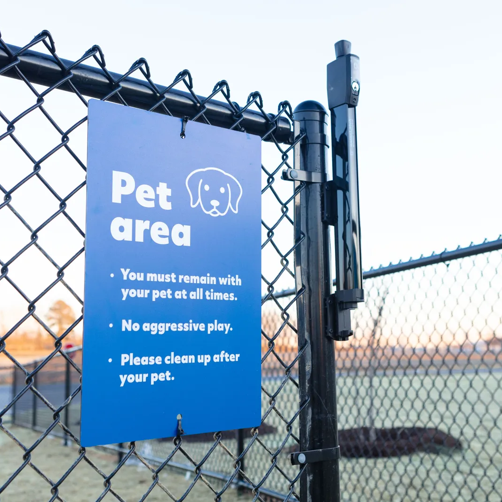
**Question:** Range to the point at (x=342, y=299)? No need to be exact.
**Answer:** The point at (x=342, y=299) sits about 111cm away.

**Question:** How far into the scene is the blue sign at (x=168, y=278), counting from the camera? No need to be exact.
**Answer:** Its depth is about 96cm.

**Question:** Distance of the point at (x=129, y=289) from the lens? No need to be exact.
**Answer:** I'd estimate 92cm.

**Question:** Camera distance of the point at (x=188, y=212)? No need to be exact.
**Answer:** It's 99cm away.

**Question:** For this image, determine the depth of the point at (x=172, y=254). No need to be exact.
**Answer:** 96cm.

